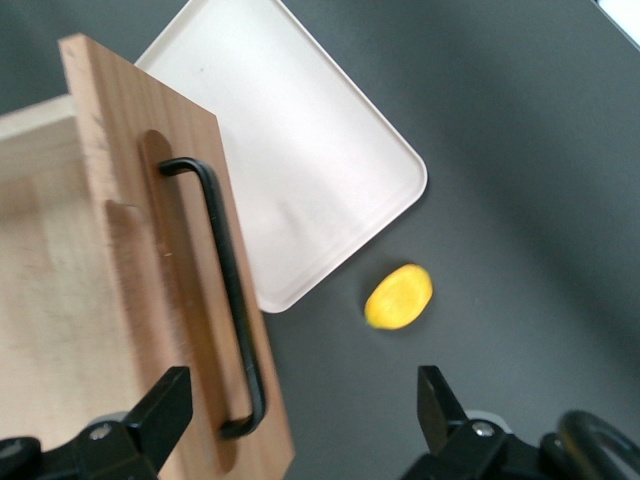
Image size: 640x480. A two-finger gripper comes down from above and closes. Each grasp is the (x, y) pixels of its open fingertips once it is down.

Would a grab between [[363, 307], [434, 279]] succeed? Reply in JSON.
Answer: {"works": true}

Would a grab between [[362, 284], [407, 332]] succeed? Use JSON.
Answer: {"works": true}

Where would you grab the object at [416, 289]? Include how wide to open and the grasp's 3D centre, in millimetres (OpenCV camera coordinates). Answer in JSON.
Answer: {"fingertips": [[375, 274], [423, 317]], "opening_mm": 74, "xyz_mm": [87, 64, 448]}

